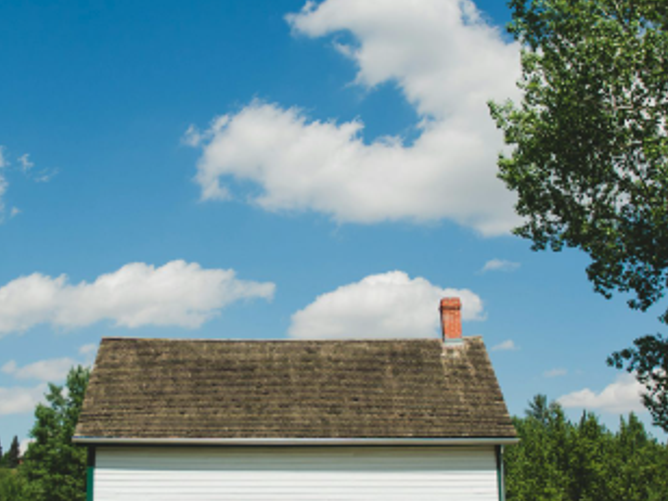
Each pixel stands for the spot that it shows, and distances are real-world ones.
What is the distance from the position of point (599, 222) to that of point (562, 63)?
4216 mm

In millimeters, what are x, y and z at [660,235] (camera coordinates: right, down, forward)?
(8088, -372, 23794)

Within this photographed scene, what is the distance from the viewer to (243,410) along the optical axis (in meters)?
22.6

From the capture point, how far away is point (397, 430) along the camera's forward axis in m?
22.4

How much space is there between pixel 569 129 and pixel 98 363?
13.6m

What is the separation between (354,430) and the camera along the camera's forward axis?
73.2 ft

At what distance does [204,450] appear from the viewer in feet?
71.3

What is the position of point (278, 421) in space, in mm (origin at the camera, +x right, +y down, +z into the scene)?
(-1358, 4137, 22342)

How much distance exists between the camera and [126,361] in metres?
24.0

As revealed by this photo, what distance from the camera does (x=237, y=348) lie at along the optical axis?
2502cm

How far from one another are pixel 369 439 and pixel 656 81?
11.0 metres

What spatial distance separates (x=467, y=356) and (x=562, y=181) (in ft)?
17.6

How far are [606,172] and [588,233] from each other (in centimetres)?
164

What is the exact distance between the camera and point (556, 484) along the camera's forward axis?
121ft

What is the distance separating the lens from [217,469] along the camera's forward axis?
2167 cm

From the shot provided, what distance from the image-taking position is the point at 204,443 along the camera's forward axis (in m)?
21.6

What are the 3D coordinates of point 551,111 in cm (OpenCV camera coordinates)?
(561, -360, 2459)
